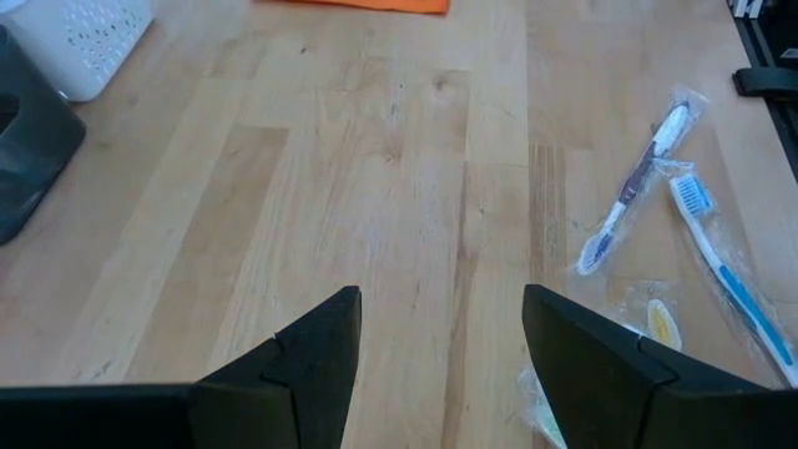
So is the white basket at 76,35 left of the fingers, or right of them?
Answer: For the white basket at 76,35, it's left.
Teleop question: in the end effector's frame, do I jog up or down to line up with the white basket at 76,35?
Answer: Go up.
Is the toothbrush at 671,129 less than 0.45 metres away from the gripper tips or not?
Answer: Yes
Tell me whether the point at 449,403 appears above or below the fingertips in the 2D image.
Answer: The point at 449,403 appears below the fingertips in the 2D image.
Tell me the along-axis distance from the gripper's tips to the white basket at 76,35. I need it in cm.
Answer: 24.2 centimetres from the fingertips.
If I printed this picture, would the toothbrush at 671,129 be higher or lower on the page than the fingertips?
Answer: In the picture, the toothbrush at 671,129 appears higher than the fingertips.
